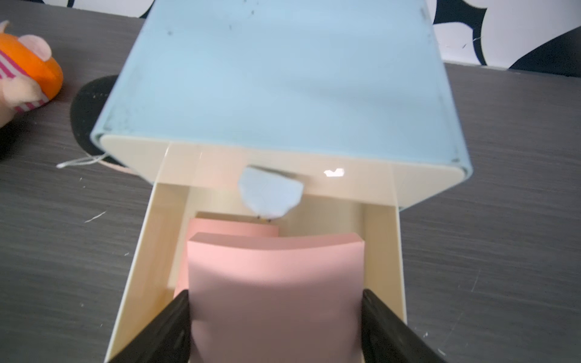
For the fingers to line up with the open drawer near [148, 251], the hand should shift 8.7 centimetres to the left.
Counting only the direction the gripper points, the open drawer near [148, 251] is ahead of the jaw tips by 3.6 centimetres.
